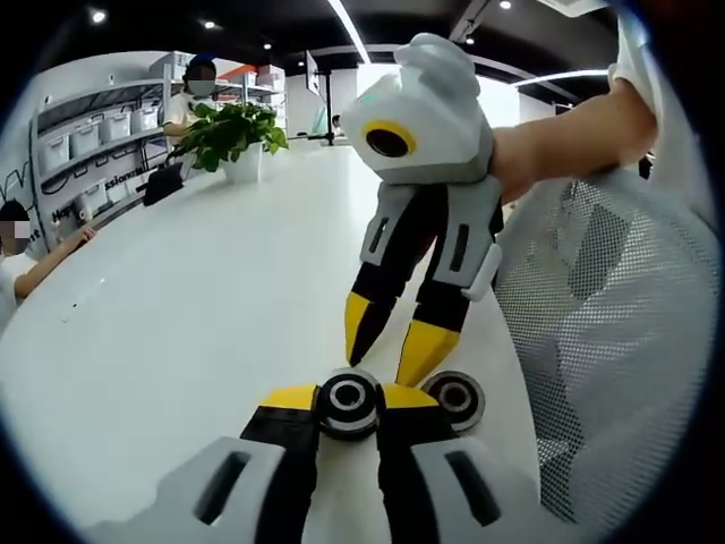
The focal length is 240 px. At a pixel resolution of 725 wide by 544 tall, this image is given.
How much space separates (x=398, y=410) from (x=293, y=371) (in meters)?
0.093

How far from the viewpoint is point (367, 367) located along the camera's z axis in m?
0.160

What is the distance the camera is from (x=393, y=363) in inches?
6.40

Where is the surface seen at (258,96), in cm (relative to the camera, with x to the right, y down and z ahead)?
(-182.1, -330.7, 323.8)

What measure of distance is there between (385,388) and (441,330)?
0.041 metres

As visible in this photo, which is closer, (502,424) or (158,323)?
(502,424)

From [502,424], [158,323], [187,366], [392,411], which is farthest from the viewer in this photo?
[158,323]

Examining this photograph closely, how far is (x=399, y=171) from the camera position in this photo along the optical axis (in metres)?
0.133

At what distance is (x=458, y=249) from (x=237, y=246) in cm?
29.6

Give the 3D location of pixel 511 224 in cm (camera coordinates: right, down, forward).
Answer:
(19.2, -6.3, 24.9)

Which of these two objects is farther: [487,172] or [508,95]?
[508,95]

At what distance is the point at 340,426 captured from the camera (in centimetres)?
10.8

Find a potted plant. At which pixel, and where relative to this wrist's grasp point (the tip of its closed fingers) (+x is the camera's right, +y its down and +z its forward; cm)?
[232, 129], offset (-37.7, -49.6, 43.4)

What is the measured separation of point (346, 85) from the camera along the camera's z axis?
4234 millimetres

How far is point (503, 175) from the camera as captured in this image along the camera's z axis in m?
0.130

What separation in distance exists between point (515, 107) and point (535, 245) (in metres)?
6.410

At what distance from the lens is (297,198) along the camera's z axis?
482mm

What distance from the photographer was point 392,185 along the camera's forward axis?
161 millimetres
